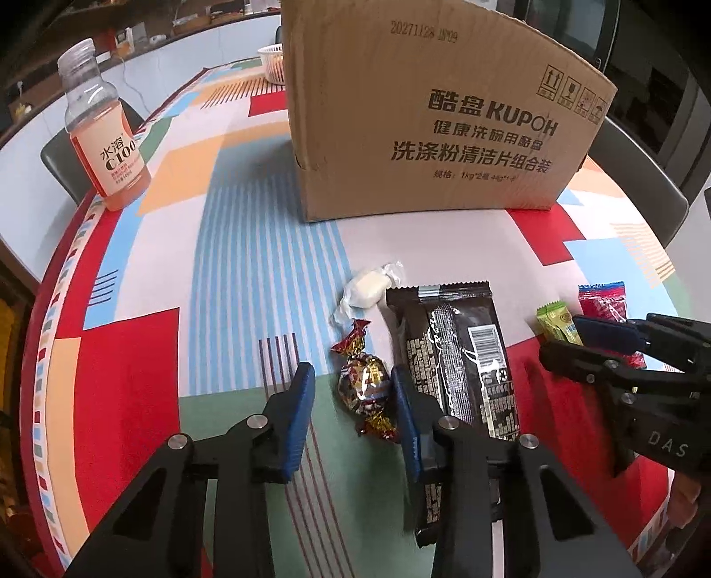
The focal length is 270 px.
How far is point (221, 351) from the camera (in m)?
0.134
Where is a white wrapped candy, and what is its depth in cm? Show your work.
Location: (368, 288)
Edge pixels: (353, 276), (376, 304)
Size in pixels = √((376 − 353)² + (304 − 276)²) = 36 px
Actual size ≈ 2.0 cm
Depth = focal length × actual size / size in pixels = 270 × 2.0 / 36 = 15.0 cm
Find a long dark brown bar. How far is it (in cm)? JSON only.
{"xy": [457, 355], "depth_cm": 12.1}
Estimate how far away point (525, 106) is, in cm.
10.9
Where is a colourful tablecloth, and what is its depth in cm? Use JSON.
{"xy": [249, 213], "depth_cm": 18.6}
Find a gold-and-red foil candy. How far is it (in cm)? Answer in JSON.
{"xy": [365, 387], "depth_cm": 11.3}
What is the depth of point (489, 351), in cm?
12.1
